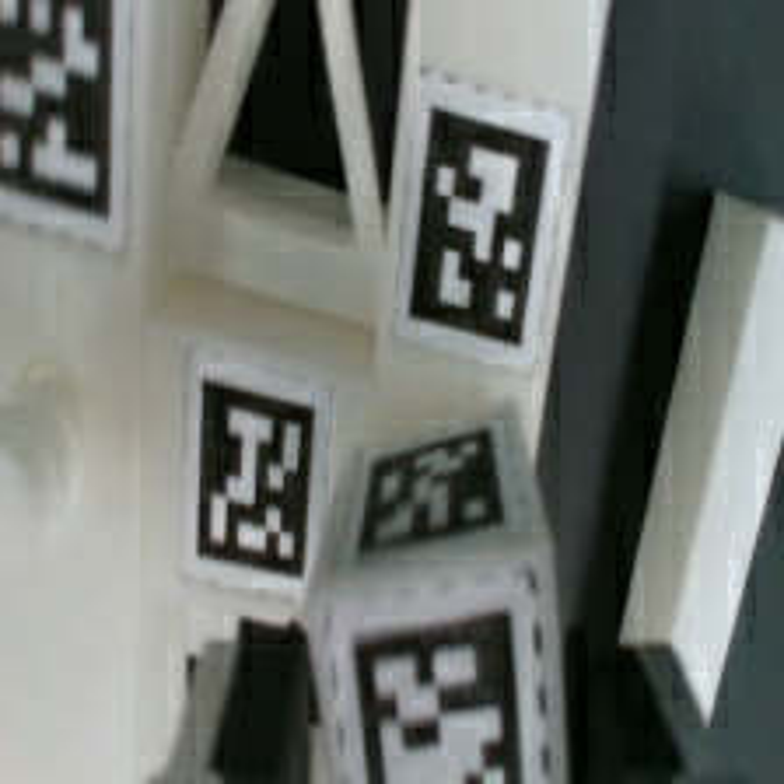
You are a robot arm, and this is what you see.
**Question:** Before I do anything, I need to know how wide the black-and-white square tag at (484, 173) is. In inches, please.
**Answer:** roughly 0.9 in

**Question:** What depth does the camera see the black-and-white square tag at (484, 173) at? In inches, please.
**Answer:** roughly 3.6 in

